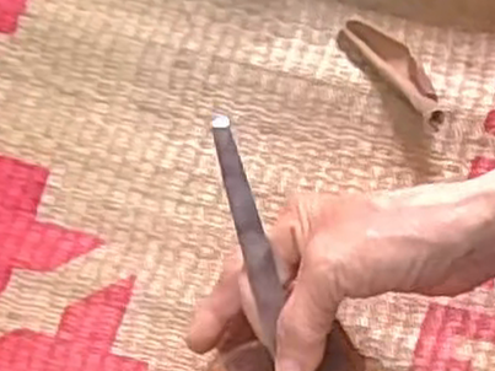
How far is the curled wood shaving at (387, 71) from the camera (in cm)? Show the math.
Endpoints: (340, 29), (445, 116)
Physical size ≈ 7.8 cm
Apparent size = √((445 - 340)² + (116 - 29)²) = 136 px
Focal length ≈ 960 px
Depth = focal length · physical size / apparent size = 960 · 7.8 / 136 = 55.1 cm
